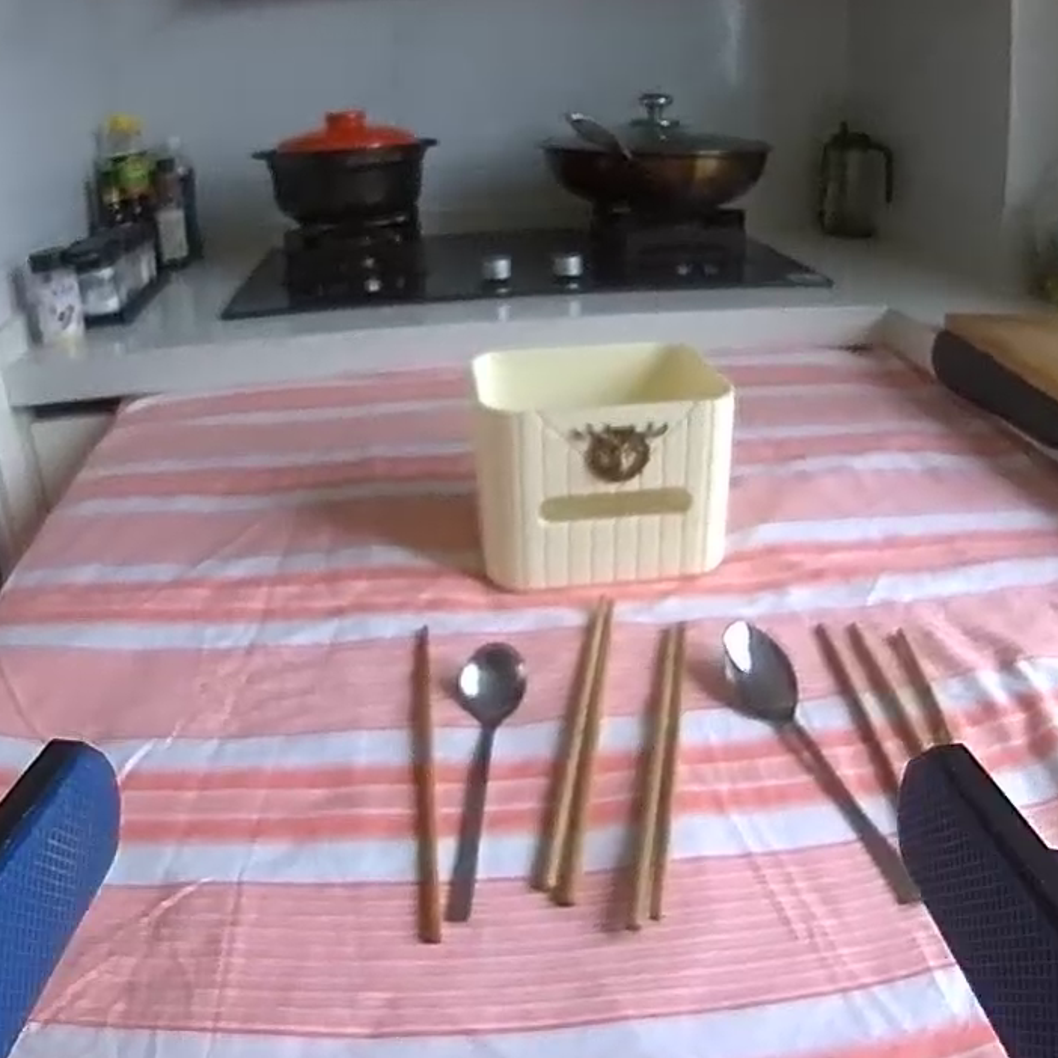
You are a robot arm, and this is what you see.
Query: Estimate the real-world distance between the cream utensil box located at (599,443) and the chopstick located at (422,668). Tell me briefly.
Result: Somewhere around 168 mm.
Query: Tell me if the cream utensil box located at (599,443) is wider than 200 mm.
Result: No.
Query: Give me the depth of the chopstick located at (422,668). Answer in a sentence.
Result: It's about 522 mm away.
